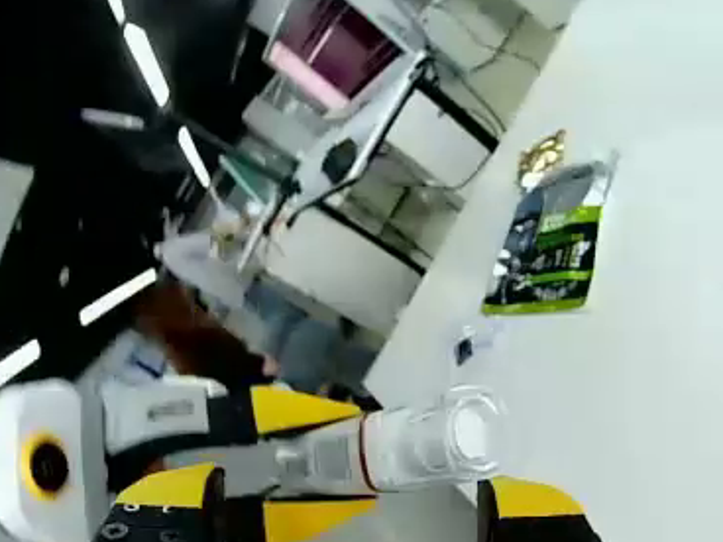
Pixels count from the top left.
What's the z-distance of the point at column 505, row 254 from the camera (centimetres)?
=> Somewhere near 36.2 cm.
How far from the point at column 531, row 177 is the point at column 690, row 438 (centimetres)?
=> It's about 30.5 cm.
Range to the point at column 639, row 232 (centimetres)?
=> Somewhere near 23.6 cm.
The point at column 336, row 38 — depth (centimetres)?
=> It's about 65.0 cm away.
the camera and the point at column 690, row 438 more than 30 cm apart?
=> Nope
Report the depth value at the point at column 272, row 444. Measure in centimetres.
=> The point at column 272, row 444 sits about 16.5 cm away.
